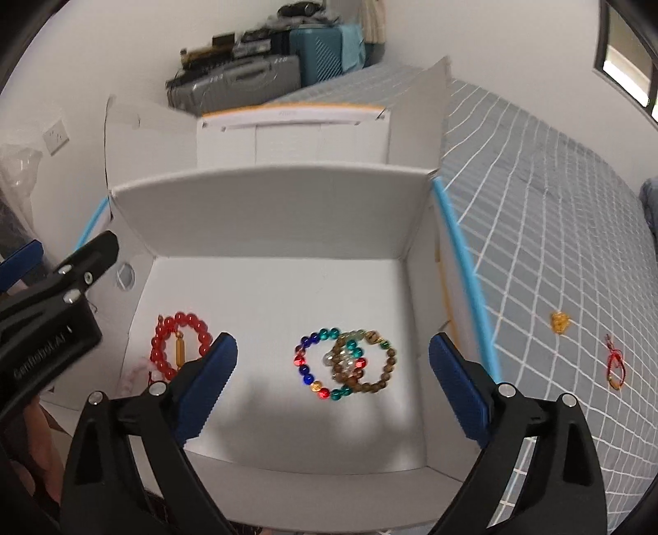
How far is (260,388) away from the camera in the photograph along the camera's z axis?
0.201m

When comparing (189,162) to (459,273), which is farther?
(189,162)

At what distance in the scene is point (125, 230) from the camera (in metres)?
0.218

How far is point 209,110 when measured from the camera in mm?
563

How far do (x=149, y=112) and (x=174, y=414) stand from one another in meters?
0.367

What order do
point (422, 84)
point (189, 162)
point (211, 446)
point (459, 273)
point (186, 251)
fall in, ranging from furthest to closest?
point (189, 162)
point (186, 251)
point (422, 84)
point (211, 446)
point (459, 273)

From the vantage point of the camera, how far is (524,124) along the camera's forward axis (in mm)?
635

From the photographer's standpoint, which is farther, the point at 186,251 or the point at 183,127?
the point at 183,127

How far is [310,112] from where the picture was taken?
14.20 inches

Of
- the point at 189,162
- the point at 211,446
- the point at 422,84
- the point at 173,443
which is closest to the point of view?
the point at 173,443

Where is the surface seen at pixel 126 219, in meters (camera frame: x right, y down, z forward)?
(-0.243, -0.057, 0.215)

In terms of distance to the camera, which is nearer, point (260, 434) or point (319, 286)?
point (260, 434)

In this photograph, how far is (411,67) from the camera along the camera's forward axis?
2.792 feet

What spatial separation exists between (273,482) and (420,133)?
35.9 cm

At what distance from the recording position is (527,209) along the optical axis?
0.379 meters

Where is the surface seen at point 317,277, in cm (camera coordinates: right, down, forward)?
(-2.0, 1.0, 26.7)

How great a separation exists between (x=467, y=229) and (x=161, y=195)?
0.379 m

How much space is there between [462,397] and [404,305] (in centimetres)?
17.6

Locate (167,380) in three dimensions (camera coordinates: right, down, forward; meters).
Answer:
(-0.164, 0.108, 0.188)

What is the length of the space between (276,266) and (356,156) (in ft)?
0.779

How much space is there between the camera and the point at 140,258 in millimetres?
248

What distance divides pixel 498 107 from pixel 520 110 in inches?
5.47

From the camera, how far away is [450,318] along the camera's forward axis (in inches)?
6.06
